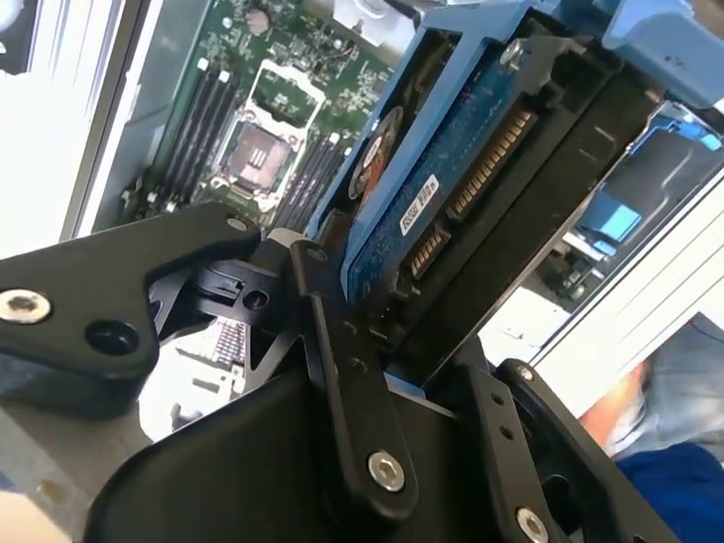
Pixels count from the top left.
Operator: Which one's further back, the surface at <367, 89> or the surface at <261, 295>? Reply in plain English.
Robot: I think the surface at <367, 89>.
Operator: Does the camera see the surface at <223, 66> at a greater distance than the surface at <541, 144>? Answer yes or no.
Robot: Yes
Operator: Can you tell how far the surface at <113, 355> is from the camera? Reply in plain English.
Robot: 61 mm, roughly.
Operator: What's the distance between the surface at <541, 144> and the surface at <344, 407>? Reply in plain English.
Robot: My estimate is 58 mm.
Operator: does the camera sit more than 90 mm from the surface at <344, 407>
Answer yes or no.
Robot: No
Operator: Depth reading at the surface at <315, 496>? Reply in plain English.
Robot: 63 mm, roughly.
